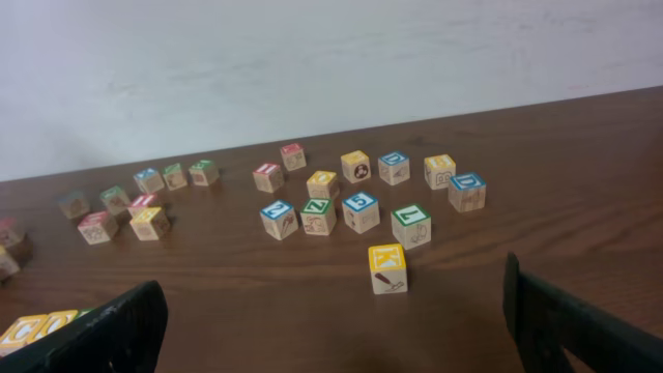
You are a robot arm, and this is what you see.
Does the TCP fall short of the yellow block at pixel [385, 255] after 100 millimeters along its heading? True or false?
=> True
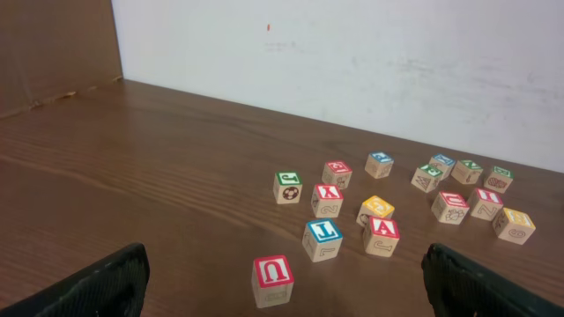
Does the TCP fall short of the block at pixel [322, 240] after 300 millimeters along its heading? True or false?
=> False
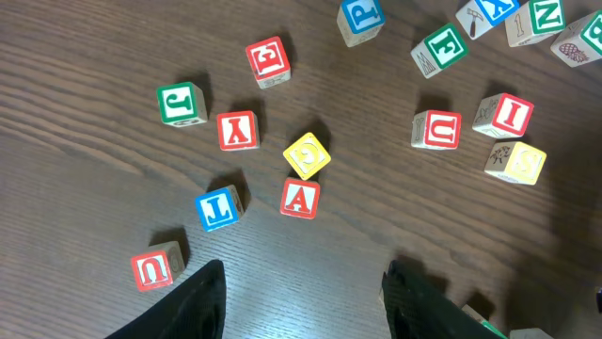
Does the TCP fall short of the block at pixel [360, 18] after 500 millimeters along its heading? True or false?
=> False
